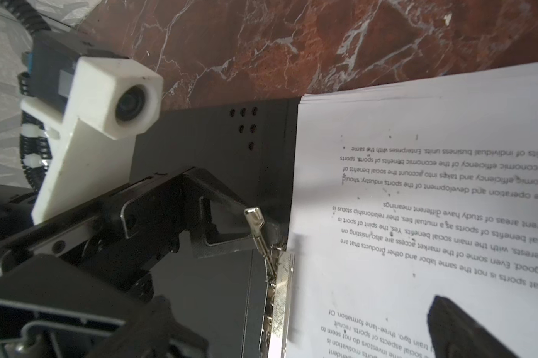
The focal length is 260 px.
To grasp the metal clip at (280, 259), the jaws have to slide left.
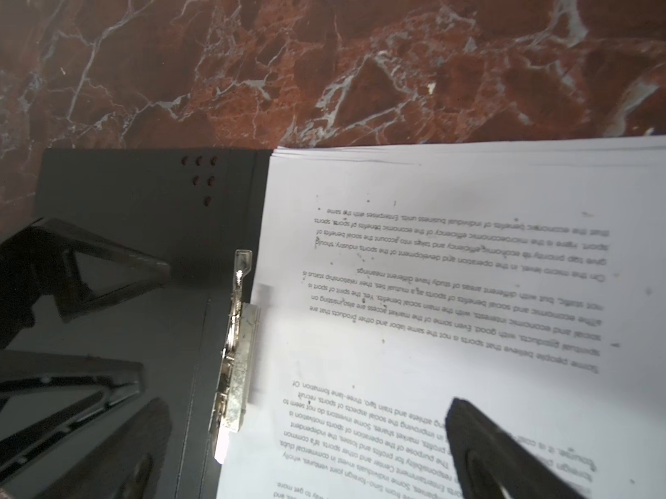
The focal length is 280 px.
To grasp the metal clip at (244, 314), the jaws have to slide left.
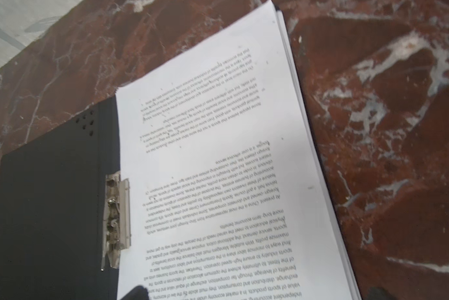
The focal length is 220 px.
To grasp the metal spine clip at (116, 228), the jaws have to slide left.
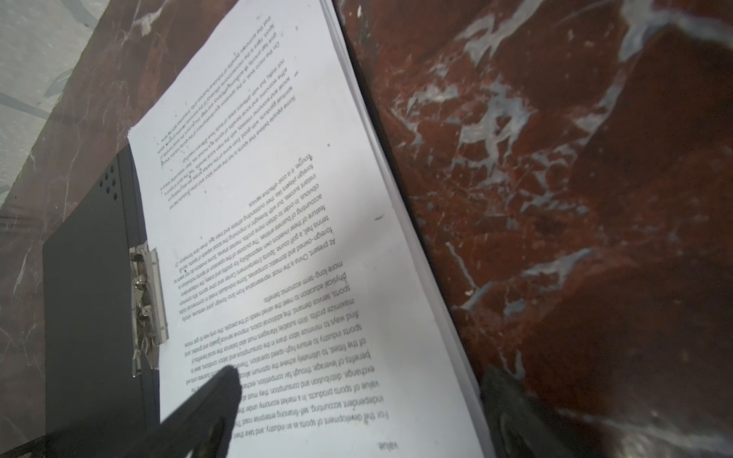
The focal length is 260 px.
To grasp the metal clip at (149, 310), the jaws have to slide left.
